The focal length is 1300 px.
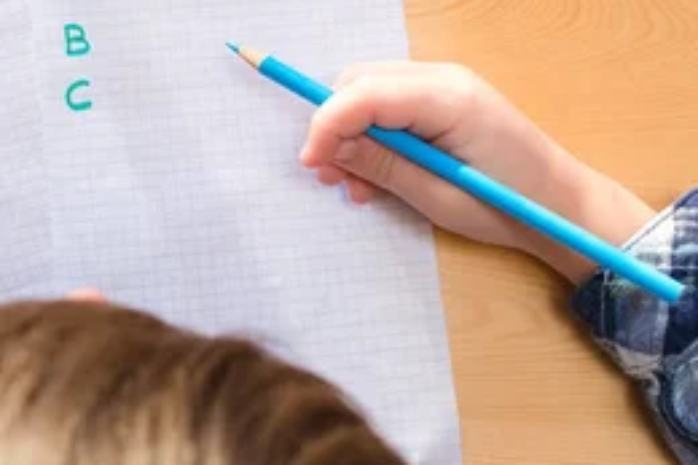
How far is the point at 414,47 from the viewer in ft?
2.21

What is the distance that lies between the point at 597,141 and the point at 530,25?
0.22 ft

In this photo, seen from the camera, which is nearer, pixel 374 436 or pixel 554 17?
pixel 374 436

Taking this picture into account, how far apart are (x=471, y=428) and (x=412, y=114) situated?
6.2 inches

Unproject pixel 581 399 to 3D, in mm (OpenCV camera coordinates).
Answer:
(113, 81, 668)

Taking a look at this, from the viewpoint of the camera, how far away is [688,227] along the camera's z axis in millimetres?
659

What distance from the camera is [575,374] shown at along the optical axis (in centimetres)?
67

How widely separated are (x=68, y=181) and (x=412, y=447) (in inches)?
8.3

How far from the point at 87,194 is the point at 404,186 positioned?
6.1 inches

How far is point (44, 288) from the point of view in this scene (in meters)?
0.62

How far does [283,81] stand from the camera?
24.6 inches

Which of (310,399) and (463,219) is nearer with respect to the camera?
(310,399)

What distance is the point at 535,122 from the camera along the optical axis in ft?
2.24

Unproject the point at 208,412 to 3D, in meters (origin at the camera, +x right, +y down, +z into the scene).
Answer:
(-0.04, 0.06, 0.40)

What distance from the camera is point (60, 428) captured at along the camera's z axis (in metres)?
0.38

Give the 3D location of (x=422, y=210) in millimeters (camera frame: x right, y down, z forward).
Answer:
(36, -11, 657)

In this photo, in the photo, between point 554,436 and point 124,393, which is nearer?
point 124,393

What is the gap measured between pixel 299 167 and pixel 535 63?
14 cm

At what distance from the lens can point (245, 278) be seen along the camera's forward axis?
64 cm

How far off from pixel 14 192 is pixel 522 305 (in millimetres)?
259

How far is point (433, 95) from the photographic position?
2.07 feet
